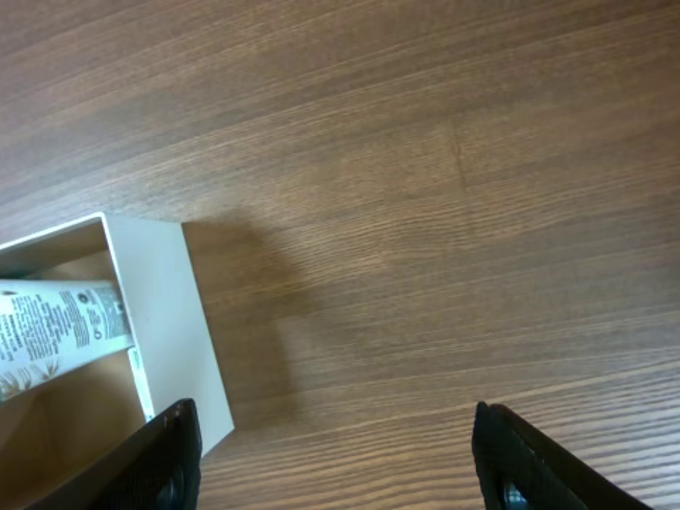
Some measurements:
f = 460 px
Prompt: How much distance separates the camera from the spot at pixel [432, 245]? [cm] Just the number.
Response: 36.6

Prompt: How much distance separates the camera from the spot at pixel [384, 415]? [cm] Just the number.
Response: 37.2

Prompt: How much distance separates the camera from the spot at pixel [77, 173]? [cm] Just the number.
Response: 42.6

